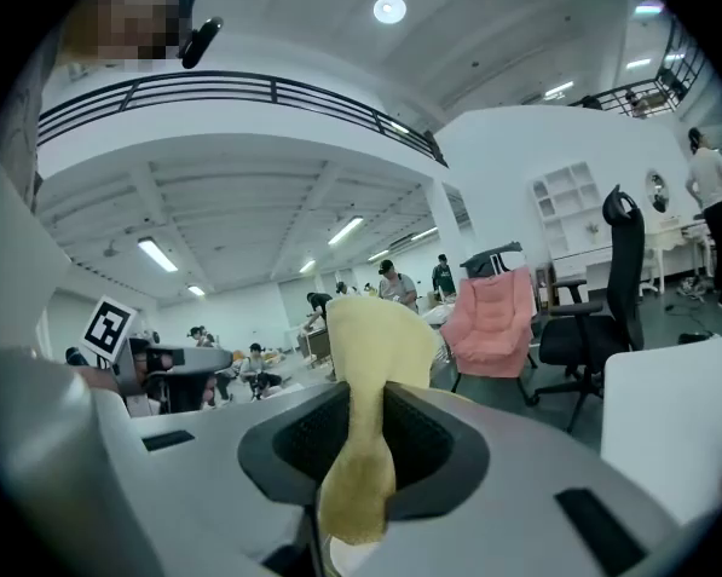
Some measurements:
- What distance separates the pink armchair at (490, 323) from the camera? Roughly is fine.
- around 1.3 m
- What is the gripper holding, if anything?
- A soft yellow cloth-like item
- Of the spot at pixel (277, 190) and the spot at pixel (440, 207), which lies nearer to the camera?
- the spot at pixel (277, 190)
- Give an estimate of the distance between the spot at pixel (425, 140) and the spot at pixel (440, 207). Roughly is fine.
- around 1.9 m
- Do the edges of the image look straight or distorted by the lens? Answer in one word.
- Distorted
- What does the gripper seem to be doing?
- Picking up or moving a soft yellow item
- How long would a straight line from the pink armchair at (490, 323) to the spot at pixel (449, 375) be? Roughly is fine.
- around 0.7 m
